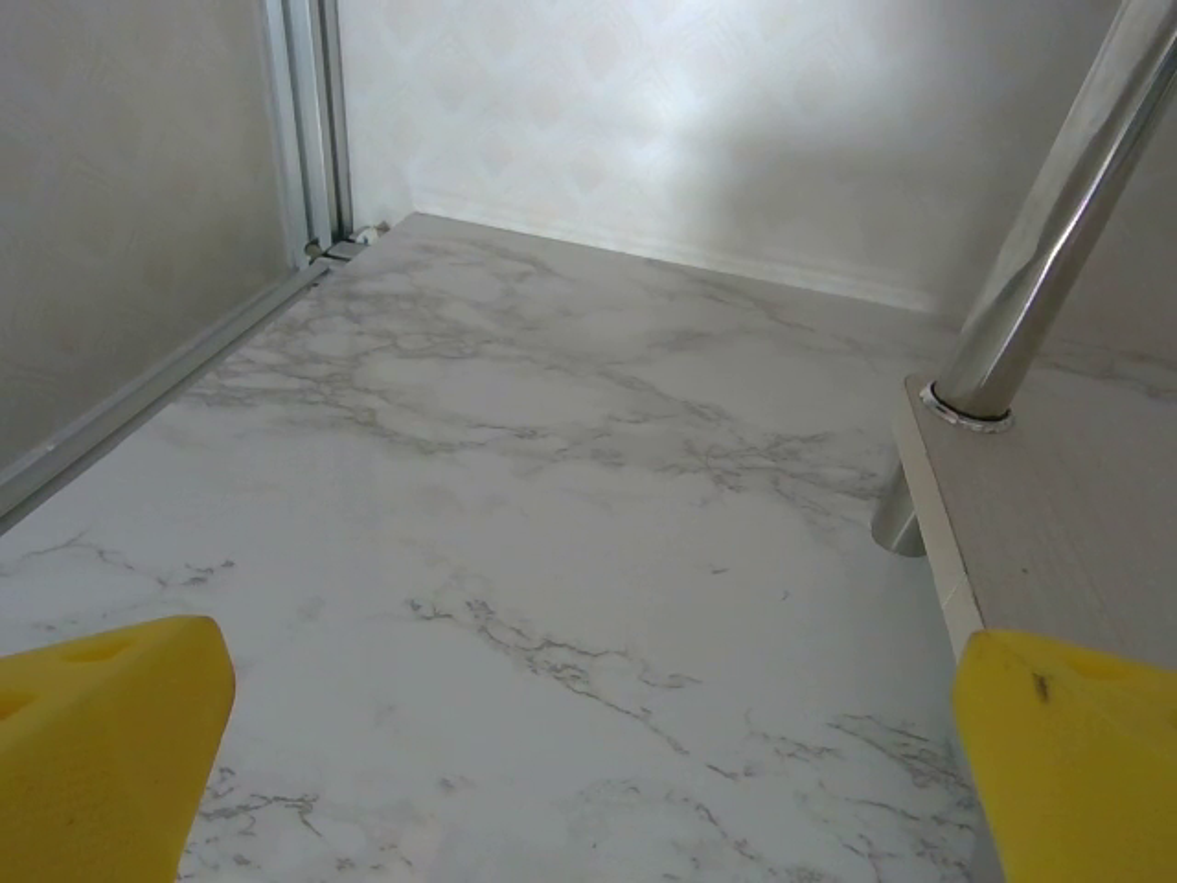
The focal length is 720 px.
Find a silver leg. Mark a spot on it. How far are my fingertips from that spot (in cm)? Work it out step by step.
Where the fingertips would meet: at (593, 663), depth: about 9.5 cm
Silver leg: at (1126, 91), depth: about 18.4 cm
Ahead = object depth - fingertip depth = 18.4 - 9.5 = 8.9 cm
Right of the fingertips: about 13.8 cm
Down from the fingertips: about -11.9 cm
Distance = sqrt(ahead^2 + right^2 + down^2) = sqrt(8.9^2 + 13.8^2 + (-11.9)^2) = 20.3 cm
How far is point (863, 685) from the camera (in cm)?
23.4
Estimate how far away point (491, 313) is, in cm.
40.8
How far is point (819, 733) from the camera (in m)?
0.22
